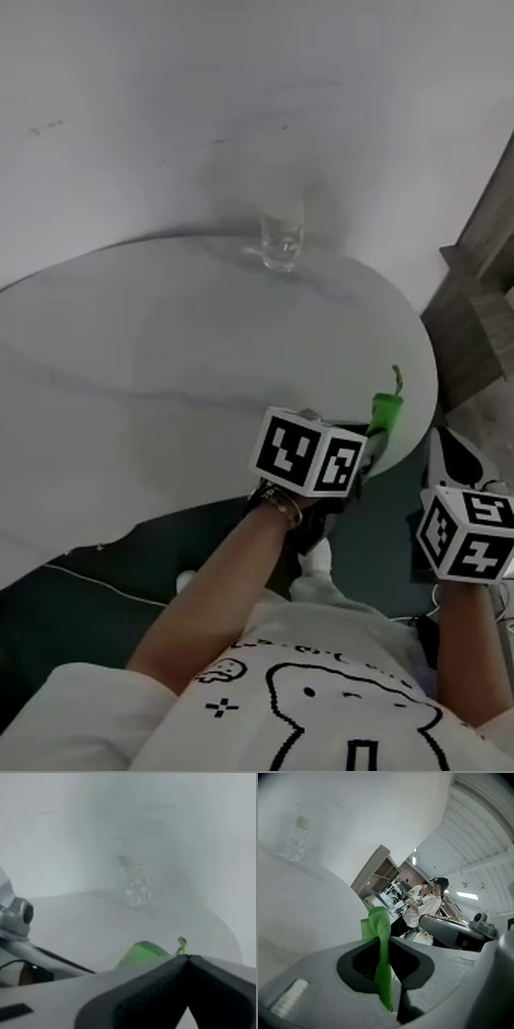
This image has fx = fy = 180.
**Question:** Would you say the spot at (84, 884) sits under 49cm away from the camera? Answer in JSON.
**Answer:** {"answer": false}

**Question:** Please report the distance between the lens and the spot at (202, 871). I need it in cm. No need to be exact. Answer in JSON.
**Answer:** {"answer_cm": 60}

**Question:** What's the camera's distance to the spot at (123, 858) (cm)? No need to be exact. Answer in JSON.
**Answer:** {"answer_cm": 46}

